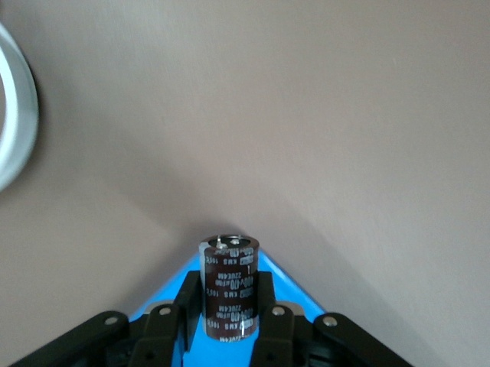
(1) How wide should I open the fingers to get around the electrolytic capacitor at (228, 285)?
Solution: approx. 0.03 m
